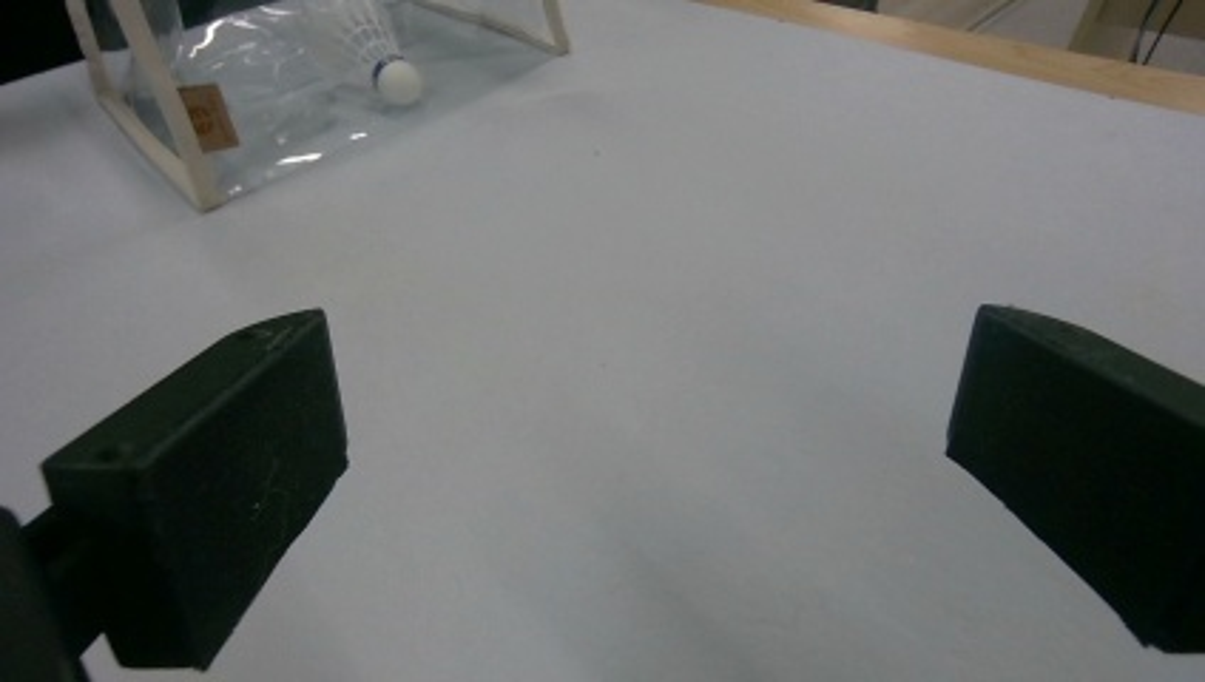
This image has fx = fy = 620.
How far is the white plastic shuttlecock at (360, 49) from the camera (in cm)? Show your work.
Physical size ≈ 4.7 cm
Opposite edges: (329, 67), (393, 32)
Apparent size = √((393 − 329)² + (67 − 32)²) = 73 px
Depth = focal length × physical size / apparent size = 620 × 4.7 / 73 = 39.9 cm
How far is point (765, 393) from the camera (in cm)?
21.0
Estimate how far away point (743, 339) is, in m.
0.228
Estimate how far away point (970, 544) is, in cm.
16.9
